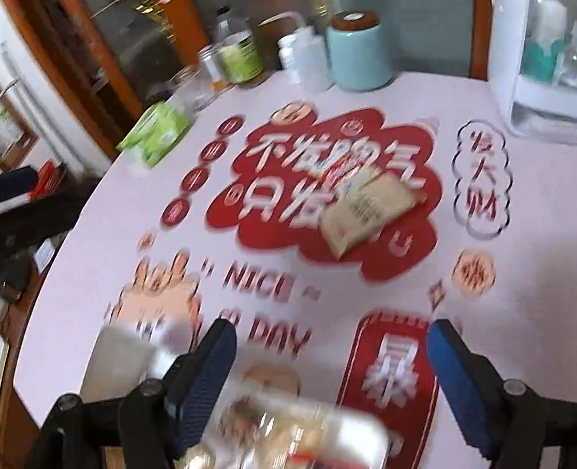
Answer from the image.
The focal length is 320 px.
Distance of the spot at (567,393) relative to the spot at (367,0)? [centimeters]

69.5 centimeters

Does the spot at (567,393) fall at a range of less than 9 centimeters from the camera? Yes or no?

no

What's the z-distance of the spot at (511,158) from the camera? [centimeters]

36.3 centimeters

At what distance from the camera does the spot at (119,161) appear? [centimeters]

66.2 centimeters

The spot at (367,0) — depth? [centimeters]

47.5 centimeters

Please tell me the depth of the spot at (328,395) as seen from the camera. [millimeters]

287 millimeters

